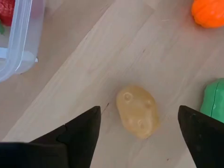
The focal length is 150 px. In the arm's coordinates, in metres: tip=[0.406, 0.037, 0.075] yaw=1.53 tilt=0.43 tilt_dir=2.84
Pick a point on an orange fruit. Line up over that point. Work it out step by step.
Orange fruit: at (214, 10)
Going straight down, the gripper lands at: (126, 107)
Offset right in the image ~ 0.099 m
Offset up in the image ~ 0.107 m
Image right, in the arm's axes = (cos(yaw), sin(yaw)) = (cos(1.53), sin(1.53)) = (0.041, 0.999)
Image up, in the arm's axes = (-sin(yaw), cos(yaw)) = (-0.999, 0.041)
Move = offset right * image right + offset up * image up = 0.099 * (0.041, 0.999) + 0.107 * (-0.999, 0.041) = (-0.103, 0.103) m
New position = tip + move = (0.406, 0.037) + (-0.103, 0.103) = (0.303, 0.140) m
Length of the move = sqrt((-0.103)**2 + 0.103**2) = 0.146 m
Already lined up (within 0.02 m)? 0.146 >= 0.02, so no
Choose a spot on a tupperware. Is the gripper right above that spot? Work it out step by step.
Tupperware: at (18, 44)
Going straight down, the gripper lands at: (126, 107)
Offset right in the image ~ -0.088 m
Offset up in the image ~ 0.050 m
Image right, in the arm's axes = (cos(yaw), sin(yaw)) = (cos(1.53), sin(1.53)) = (0.041, 0.999)
Image up, in the arm's axes = (-sin(yaw), cos(yaw)) = (-0.999, 0.041)
Move = offset right * image right + offset up * image up = -0.088 * (0.041, 0.999) + 0.050 * (-0.999, 0.041) = (-0.054, -0.086) m
New position = tip + move = (0.406, 0.037) + (-0.054, -0.086) = (0.352, -0.049) m
Length of the move = sqrt((-0.054)**2 + (-0.086)**2) = 0.102 m
Lined up (within 0.02 m)? 0.102 >= 0.02, so no
